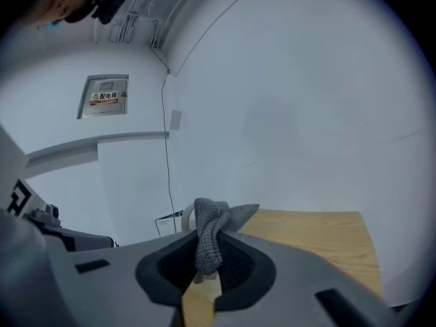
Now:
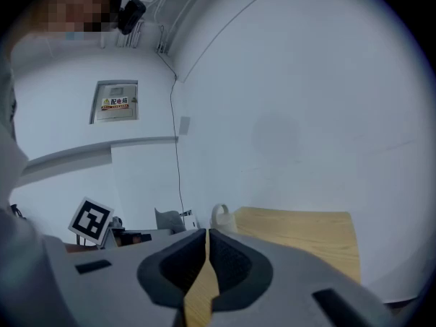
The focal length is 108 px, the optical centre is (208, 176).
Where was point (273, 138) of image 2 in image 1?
[271, 126]
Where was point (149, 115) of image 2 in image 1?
[138, 109]
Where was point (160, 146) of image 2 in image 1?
[150, 142]
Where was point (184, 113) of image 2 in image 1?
[175, 107]
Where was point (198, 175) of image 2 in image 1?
[190, 173]
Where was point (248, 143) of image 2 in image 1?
[243, 134]
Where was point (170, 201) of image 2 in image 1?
[160, 200]
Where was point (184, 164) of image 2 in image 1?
[175, 161]
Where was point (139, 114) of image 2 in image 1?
[128, 108]
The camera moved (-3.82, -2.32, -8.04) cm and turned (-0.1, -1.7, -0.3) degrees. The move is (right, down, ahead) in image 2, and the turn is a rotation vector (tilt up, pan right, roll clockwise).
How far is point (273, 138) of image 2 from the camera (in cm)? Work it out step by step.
In image 1: (271, 126)
Lens distortion: too large to triangulate
Depth ≈ 48.1 cm
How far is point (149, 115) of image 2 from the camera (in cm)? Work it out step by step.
In image 1: (138, 109)
Lens distortion: too large to triangulate
Depth ≈ 92.8 cm
